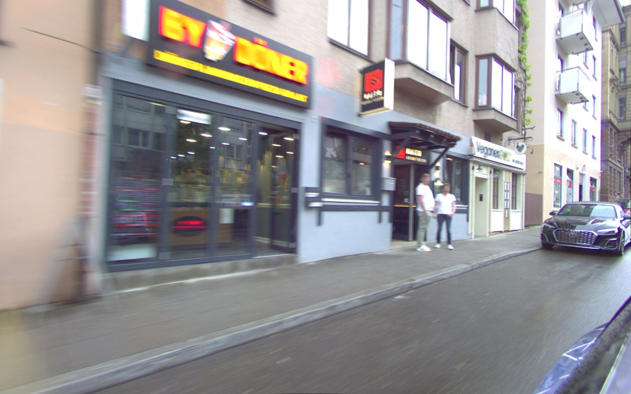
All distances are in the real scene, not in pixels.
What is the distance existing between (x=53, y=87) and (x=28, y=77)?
0.76ft

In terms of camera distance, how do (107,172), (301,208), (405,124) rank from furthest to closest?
(405,124) → (301,208) → (107,172)

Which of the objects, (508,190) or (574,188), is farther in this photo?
(574,188)

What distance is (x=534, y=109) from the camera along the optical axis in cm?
1692

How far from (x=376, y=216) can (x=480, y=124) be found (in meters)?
6.44

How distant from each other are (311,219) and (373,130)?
266cm

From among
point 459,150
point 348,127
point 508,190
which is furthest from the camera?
point 508,190

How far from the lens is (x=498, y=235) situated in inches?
462

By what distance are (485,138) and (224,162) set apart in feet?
29.9

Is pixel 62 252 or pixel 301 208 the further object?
pixel 301 208

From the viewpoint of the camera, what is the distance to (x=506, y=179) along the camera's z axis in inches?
506

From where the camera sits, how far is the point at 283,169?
7.46m

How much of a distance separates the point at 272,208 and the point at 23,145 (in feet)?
15.2

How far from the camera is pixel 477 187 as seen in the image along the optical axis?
12.2 m

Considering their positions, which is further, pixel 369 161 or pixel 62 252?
pixel 369 161

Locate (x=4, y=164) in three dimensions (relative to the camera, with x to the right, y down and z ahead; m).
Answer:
(-3.40, -0.30, 3.61)

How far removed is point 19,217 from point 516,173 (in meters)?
16.1

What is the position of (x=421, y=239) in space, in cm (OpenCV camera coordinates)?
(271, 110, 805)

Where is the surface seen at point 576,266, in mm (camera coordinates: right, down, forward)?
(7254, 1937, 8915)

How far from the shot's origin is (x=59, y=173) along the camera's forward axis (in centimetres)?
392

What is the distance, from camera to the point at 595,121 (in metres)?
24.1

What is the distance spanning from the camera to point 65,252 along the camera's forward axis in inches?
155

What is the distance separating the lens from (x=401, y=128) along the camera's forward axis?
329 inches
